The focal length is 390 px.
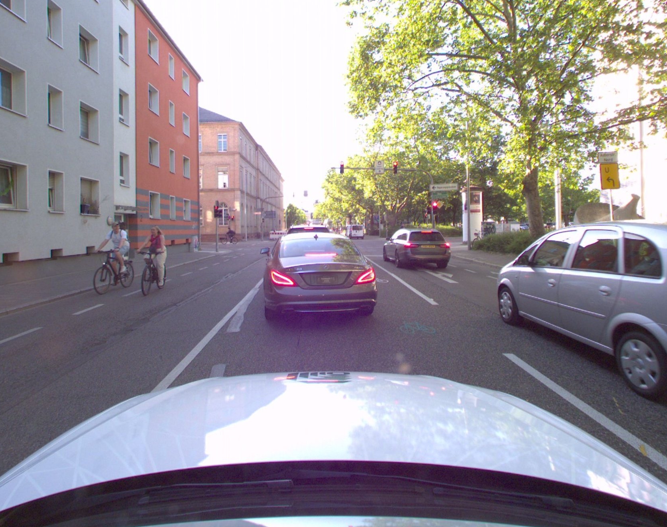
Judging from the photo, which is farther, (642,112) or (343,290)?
(642,112)

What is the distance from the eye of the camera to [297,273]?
578 centimetres

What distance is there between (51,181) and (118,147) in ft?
14.4

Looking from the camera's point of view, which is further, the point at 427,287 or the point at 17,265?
the point at 17,265

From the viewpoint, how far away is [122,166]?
16.7 metres

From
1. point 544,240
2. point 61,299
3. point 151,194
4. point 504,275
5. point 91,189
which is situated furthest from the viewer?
point 151,194

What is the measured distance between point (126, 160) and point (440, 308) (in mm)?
15794

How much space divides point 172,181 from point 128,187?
519 cm

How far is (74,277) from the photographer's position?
12.2 m

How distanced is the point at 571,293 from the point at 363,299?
260cm

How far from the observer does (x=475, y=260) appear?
17.5 metres

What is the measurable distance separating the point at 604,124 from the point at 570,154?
264 centimetres

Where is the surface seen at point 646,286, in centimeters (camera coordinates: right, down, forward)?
(278, 18, 368)

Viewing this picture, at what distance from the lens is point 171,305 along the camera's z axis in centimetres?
819

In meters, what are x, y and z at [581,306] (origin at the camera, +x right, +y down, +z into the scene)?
(2.73, 0.44, 4.54)

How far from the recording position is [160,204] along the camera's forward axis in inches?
798

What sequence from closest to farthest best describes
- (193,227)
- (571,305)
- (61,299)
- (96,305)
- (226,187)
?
(571,305) → (96,305) → (61,299) → (193,227) → (226,187)

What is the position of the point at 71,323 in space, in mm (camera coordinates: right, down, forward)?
(-4625, 1020, 6720)

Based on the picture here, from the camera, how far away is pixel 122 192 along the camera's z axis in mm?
16302

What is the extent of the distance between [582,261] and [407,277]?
24.1 feet

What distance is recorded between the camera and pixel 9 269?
1051 cm

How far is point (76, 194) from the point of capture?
1305cm
